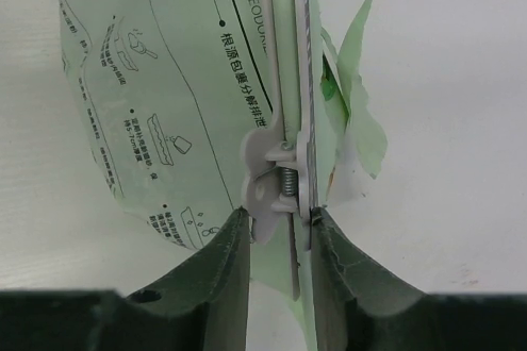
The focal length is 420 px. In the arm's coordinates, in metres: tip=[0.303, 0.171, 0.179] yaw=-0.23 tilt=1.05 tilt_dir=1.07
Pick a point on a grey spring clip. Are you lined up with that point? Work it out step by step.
Grey spring clip: at (282, 145)
Going straight down, the gripper lands at: (282, 216)
Error right in the image ≈ -0.004 m
Error up in the image ≈ 0.024 m
Image right, in the arm's axes = (cos(yaw), sin(yaw)) = (cos(-0.23), sin(-0.23)) = (0.974, -0.228)
Image up, in the arm's axes = (-sin(yaw), cos(yaw)) = (0.228, 0.974)
Move = error right × image right + error up × image up = -0.004 × (0.974, -0.228) + 0.024 × (0.228, 0.974) = (0.002, 0.024) m
Target = tip + move = (0.303, 0.171) + (0.002, 0.024) = (0.305, 0.195) m
Length of the move = √(0.002² + 0.024²) = 0.024 m
Lined up (within 0.02 m)? 0.024 ≥ 0.02, so no
